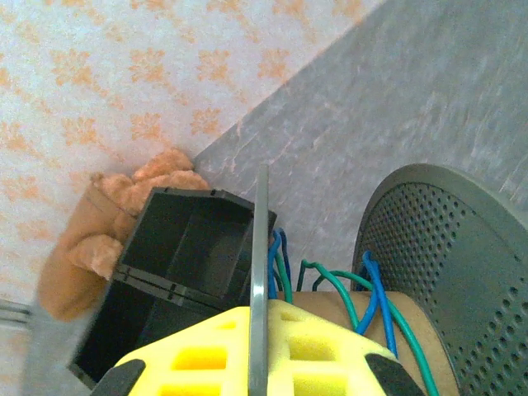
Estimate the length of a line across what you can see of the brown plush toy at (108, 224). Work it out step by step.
Actual span ≈ 29.3 cm
Endpoints: (38, 295), (180, 151)
Span in the image = √((180 − 38)² + (295 − 151)²) = 202 px
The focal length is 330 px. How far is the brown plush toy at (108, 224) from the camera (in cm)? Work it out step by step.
Depth = focal length × actual span / span in the image = 330 × 29.3 / 202 = 47.9 cm
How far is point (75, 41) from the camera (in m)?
0.405
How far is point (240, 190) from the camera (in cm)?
47.0
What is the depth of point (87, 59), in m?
0.422
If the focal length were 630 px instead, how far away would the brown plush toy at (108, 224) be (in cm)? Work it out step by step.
Depth = focal length × actual span / span in the image = 630 × 29.3 / 202 = 91.4 cm
